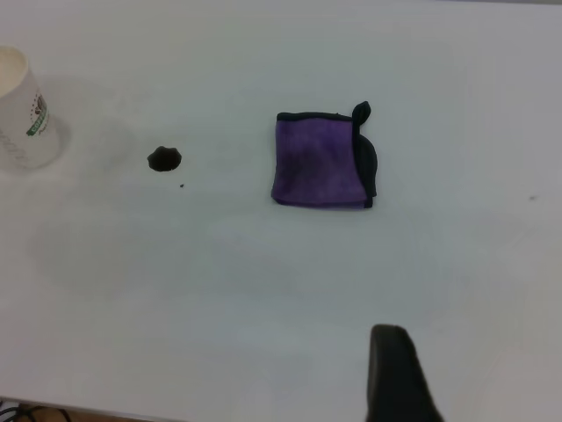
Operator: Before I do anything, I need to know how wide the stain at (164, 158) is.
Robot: 3.9 centimeters.
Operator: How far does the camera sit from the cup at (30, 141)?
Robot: 58.3 centimeters.
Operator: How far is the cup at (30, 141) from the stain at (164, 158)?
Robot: 14.2 centimeters.
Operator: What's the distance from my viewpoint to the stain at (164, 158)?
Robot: 61.1 centimeters.
